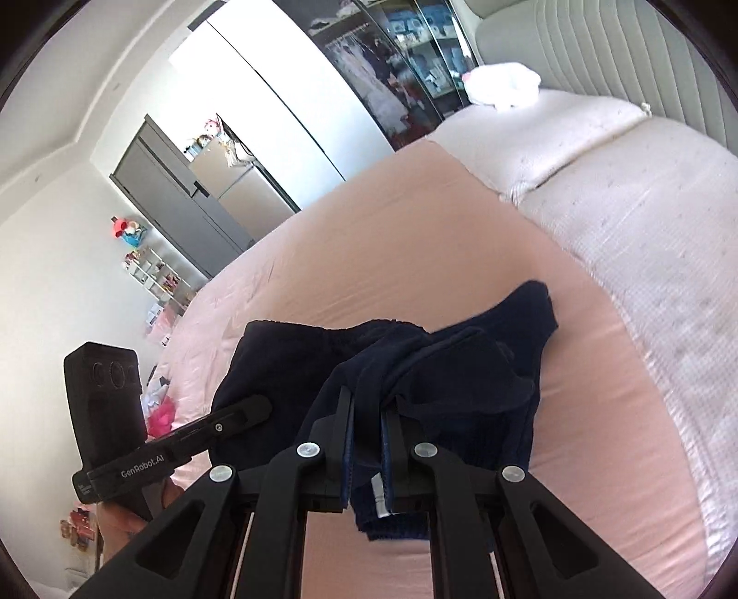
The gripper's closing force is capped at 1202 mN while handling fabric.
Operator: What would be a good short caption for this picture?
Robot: Gripper handling dark clothing on a bed
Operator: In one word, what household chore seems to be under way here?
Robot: Folding
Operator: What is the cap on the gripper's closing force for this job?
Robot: 1202 mN
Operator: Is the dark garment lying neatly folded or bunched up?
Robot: Bunched up
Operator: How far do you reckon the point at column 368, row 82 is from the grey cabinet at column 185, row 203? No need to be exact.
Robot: 2.0 metres
